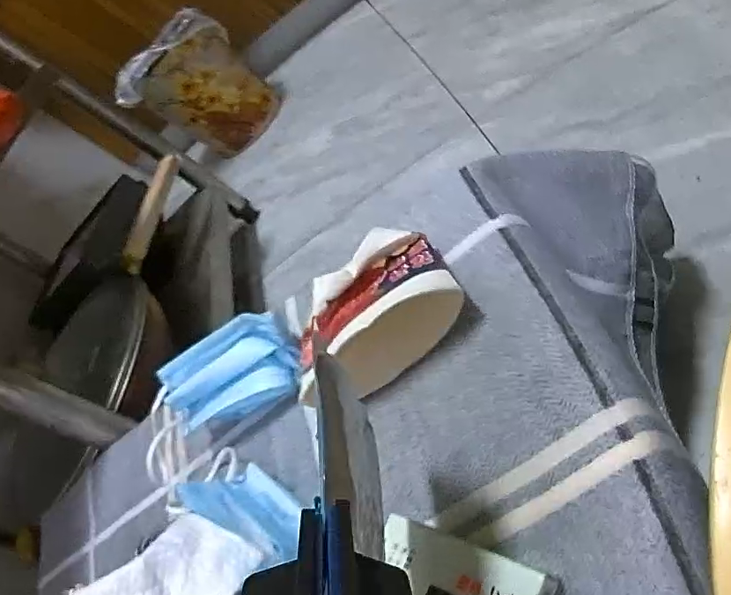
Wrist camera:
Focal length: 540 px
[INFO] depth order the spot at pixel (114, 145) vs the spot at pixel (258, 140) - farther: The spot at pixel (114, 145).
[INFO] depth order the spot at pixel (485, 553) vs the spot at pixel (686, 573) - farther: The spot at pixel (485, 553).
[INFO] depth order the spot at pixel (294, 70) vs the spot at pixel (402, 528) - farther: The spot at pixel (294, 70).
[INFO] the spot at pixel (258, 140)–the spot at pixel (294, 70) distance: 0.235 meters.
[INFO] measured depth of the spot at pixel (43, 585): 0.384 meters.
